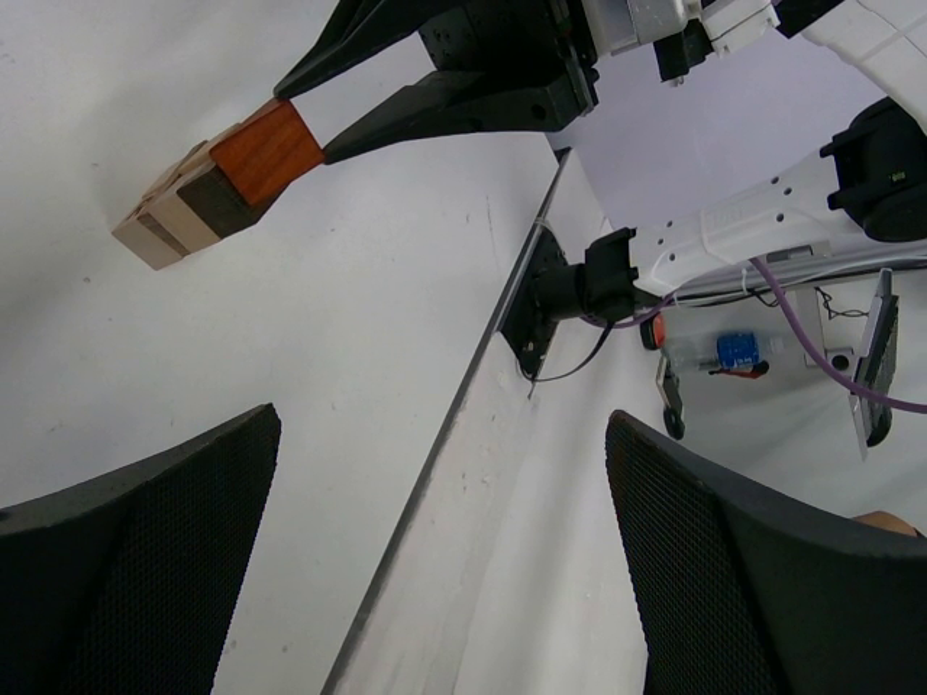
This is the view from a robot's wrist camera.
Could you tell me how far to the left or right the small reddish-brown rectangular wooden block at column 271, row 148 is from the fingers? Use cm. left 7.9 centimeters
fingertips to the small reddish-brown rectangular wooden block at column 271, row 148, forward component along the gripper's axis only? Use cm. roughly 14.3 centimeters
